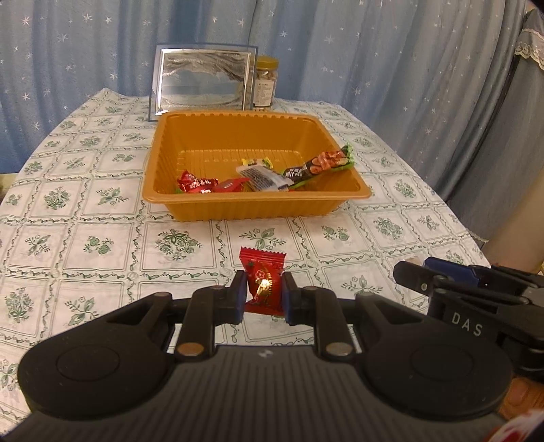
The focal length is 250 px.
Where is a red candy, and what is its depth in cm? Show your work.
Location: (263, 267)
Edge pixels: (260, 313), (262, 250)
Span in the image = sqrt((262 - 260)^2 + (313 - 250)^2) = 63 px
Actual span ≈ 4.0 cm
Distance = focal length * actual span / span in the image = 250 * 4.0 / 63 = 15.9 cm
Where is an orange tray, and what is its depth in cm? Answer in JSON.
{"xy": [208, 143], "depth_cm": 40.9}
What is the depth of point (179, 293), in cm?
23.5
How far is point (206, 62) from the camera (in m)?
0.44
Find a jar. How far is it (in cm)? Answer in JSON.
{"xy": [267, 65], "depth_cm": 50.5}
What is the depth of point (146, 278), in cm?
23.8
